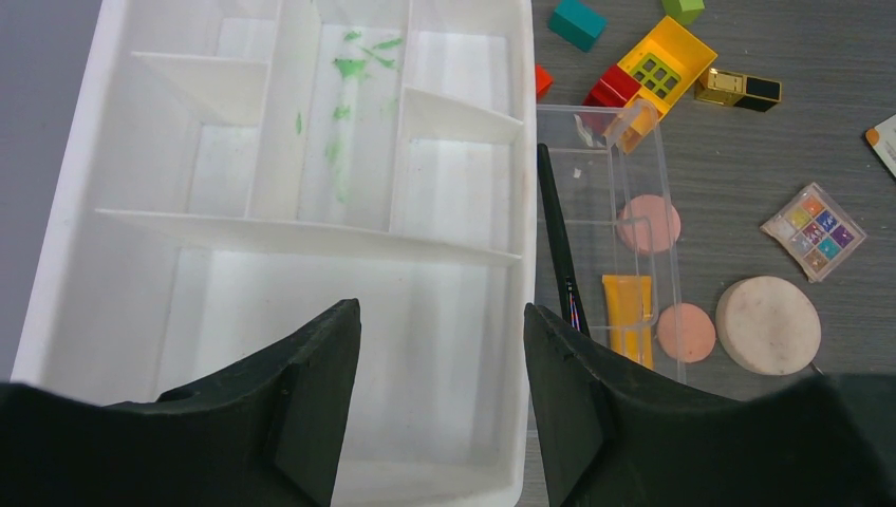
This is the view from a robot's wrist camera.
I need to center on the large round beige puff @ column 766, row 316. Shift left or right?
Answer: Right.
If we only count the gripper's forward direction, how far is the large round beige puff @ column 766, row 316 from the fingertips?
Answer: 13.9 cm.
